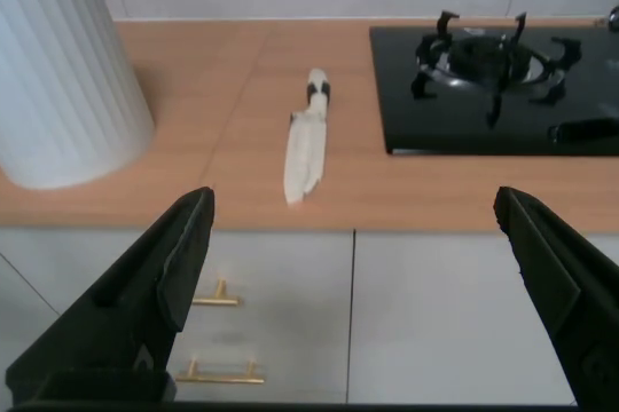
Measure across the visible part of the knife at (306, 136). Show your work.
True span ~ 4.3 cm
Endpoints: (289, 135), (326, 139)
Span in the image = sqrt((326 - 289)**2 + (139 - 135)**2) = 37 px
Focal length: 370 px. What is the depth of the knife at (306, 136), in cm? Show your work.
Distance = focal length * true span / span in the image = 370 * 4.3 / 37 = 43.0 cm
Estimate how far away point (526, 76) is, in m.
0.538
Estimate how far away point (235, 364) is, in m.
0.631
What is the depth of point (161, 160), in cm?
41.5
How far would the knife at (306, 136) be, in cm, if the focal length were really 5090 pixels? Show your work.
Distance = focal length * true span / span in the image = 5090 * 4.3 / 37 = 591.5 cm
